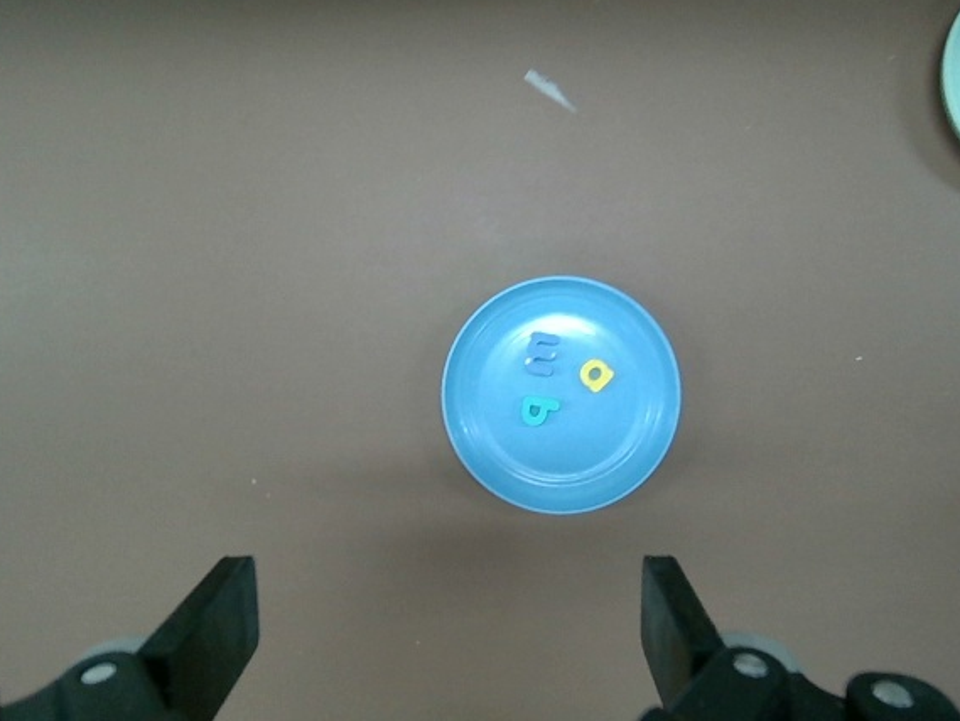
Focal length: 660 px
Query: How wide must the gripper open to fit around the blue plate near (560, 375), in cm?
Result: 19.8 centimetres.
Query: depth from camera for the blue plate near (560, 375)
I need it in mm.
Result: 560 millimetres.
